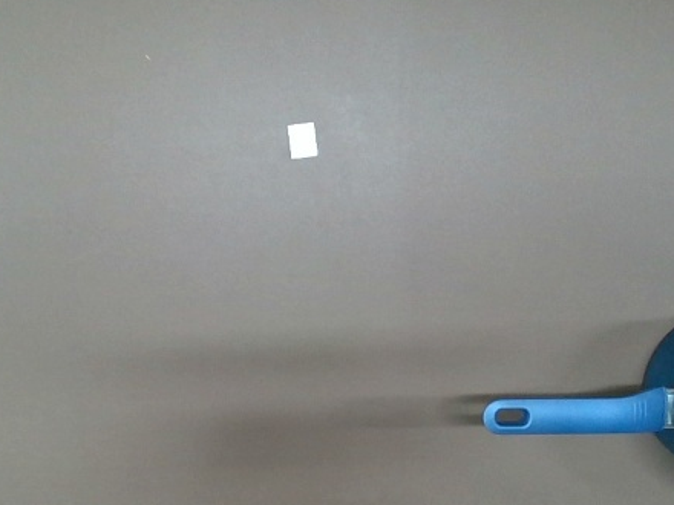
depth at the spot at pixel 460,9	0.554 metres.
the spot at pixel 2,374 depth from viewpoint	0.556 metres.
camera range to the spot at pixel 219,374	0.564 metres.
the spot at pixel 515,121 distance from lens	0.561 metres.
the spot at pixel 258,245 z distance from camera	0.559 metres.
